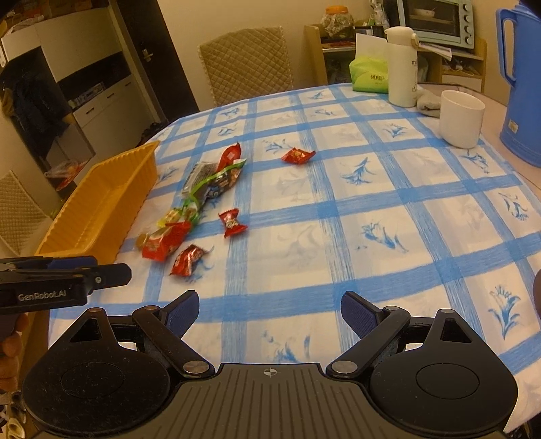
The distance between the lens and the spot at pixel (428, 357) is 5.4 centimeters.
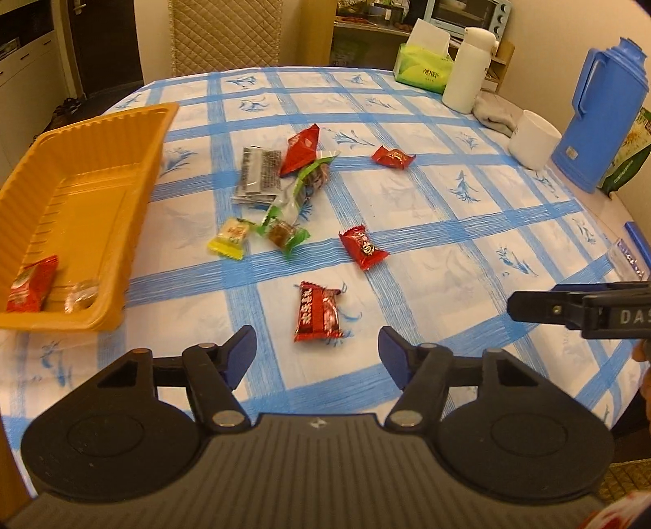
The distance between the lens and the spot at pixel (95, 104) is 197.3 centimeters.
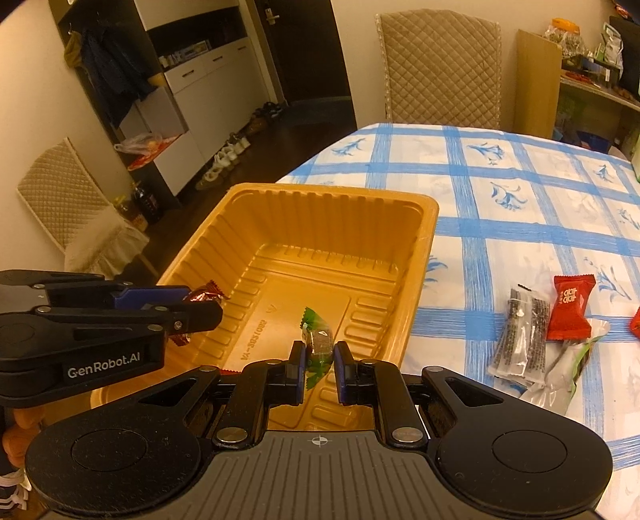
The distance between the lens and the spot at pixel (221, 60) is 189.9 centimeters.
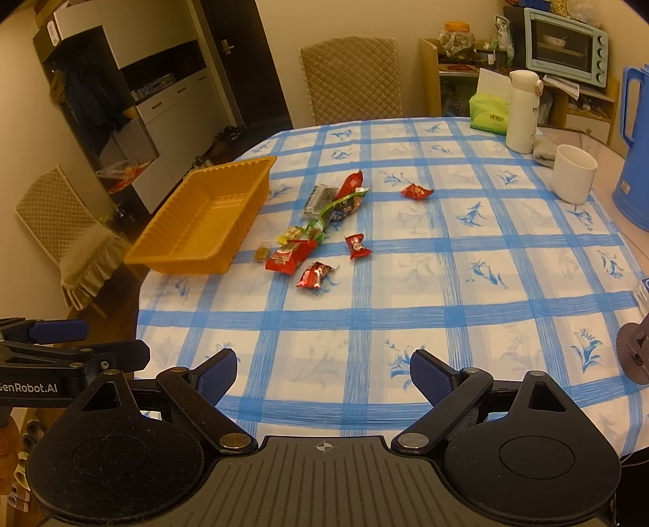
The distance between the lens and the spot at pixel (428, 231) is 42.1 centimeters.
